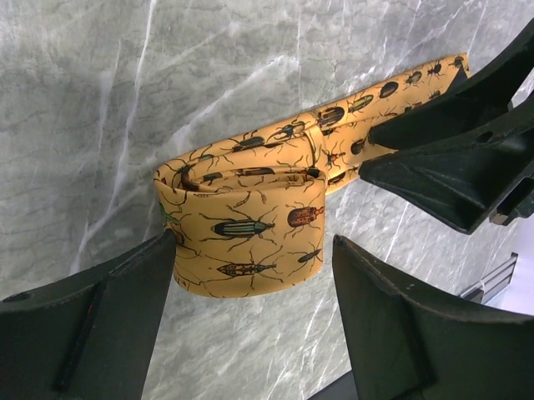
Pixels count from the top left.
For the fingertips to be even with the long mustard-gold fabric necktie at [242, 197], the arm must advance 0.4 inches.
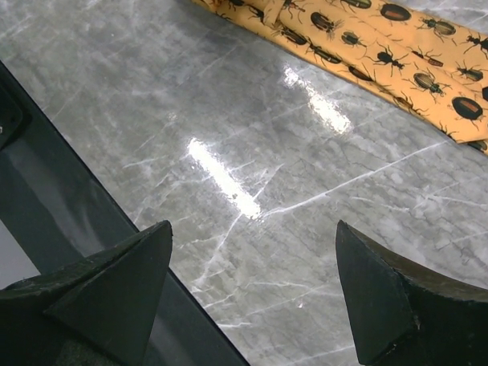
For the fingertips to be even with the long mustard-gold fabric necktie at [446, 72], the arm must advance 5.6 inches.
